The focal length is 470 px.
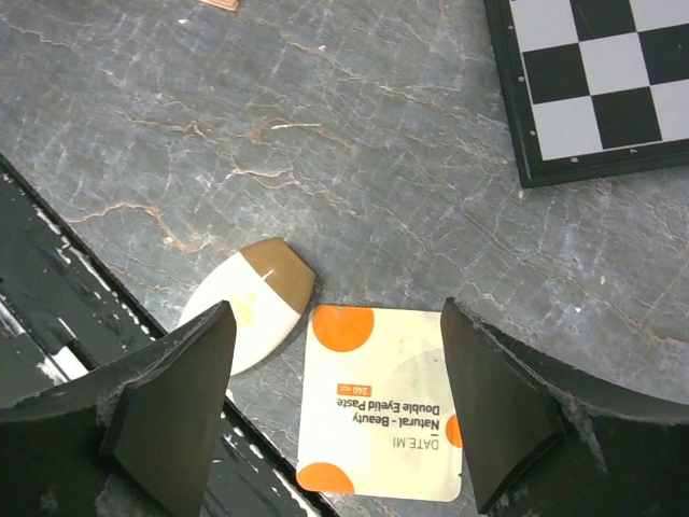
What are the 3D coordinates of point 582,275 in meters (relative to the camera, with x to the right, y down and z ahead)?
(0.149, 0.010, 0.289)

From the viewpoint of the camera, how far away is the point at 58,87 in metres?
0.34

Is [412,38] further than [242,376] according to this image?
Yes

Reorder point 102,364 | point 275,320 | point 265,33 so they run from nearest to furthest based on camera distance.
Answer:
point 275,320 < point 102,364 < point 265,33

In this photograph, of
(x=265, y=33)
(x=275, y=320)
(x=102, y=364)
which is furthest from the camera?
(x=265, y=33)

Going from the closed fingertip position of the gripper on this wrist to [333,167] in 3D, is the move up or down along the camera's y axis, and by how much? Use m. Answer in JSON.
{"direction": "up", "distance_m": 0.078}

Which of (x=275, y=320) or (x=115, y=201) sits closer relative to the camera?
(x=275, y=320)

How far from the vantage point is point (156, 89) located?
330 millimetres

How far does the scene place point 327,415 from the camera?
0.29m

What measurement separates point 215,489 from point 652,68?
374 mm

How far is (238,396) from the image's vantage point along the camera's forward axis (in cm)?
29.6

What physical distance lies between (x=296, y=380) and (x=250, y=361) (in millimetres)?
33

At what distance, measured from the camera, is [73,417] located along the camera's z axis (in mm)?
61

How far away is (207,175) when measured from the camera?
0.32 metres

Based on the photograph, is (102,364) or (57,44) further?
(57,44)

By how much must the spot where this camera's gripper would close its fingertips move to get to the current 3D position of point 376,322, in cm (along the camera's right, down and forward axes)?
(2.2, 2.3, 14.4)

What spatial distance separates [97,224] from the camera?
32.0 centimetres

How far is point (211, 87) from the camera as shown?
327 millimetres

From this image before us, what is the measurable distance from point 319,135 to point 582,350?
21.7 cm

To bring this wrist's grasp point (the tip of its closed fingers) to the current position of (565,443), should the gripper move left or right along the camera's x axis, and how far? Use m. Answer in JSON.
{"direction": "right", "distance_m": 0.035}

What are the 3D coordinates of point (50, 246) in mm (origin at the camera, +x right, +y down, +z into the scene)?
(-204, -9, 320)

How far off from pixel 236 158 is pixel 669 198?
0.922 feet

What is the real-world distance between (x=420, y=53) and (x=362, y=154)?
8.1cm

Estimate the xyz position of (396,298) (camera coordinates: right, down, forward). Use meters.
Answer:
(0.033, 0.026, 0.297)

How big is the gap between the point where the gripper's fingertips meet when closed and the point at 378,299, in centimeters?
15.0

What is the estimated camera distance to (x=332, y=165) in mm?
312

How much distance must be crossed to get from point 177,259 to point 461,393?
0.784ft
